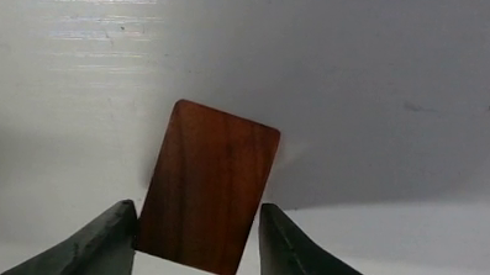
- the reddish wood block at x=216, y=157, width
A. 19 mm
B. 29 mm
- B. 29 mm
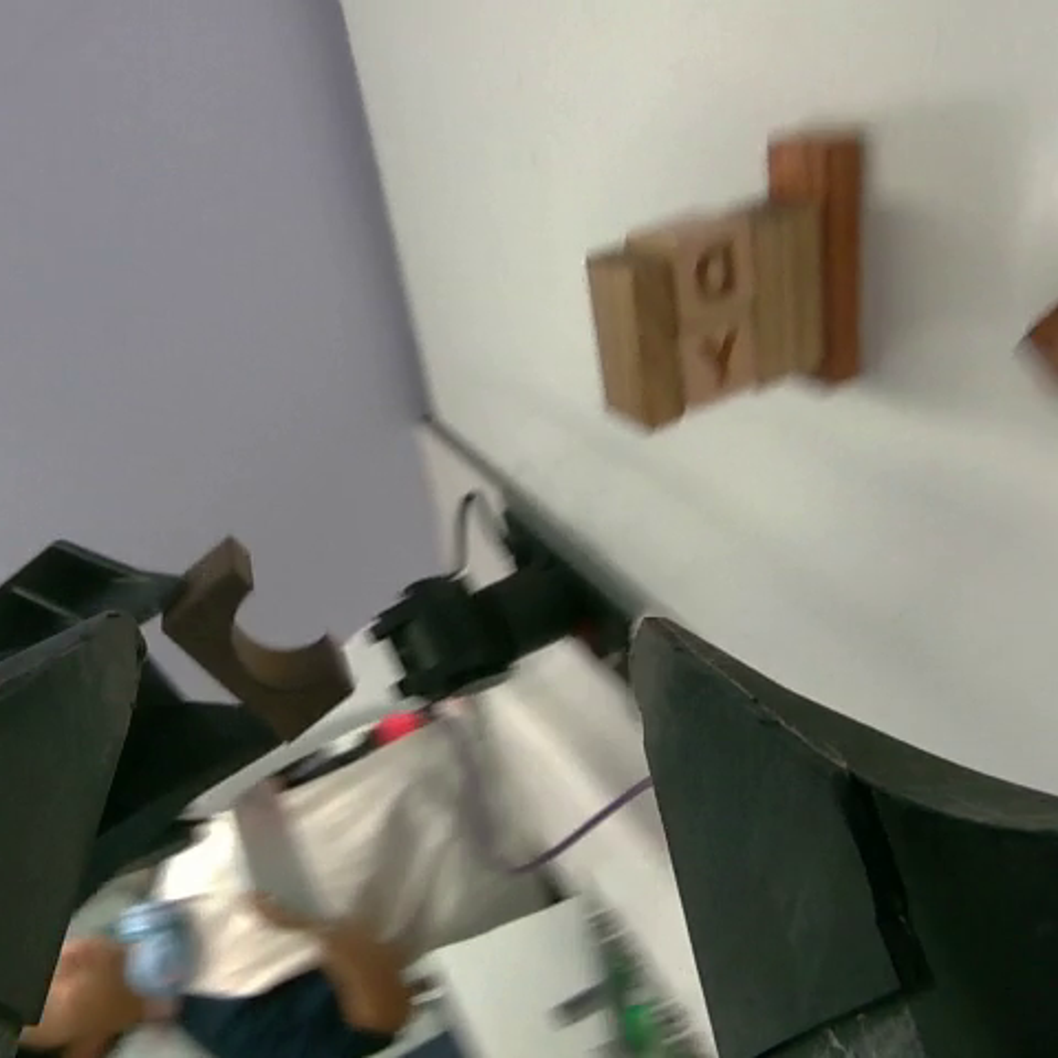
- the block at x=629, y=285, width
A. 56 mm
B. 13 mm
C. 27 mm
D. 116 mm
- C. 27 mm
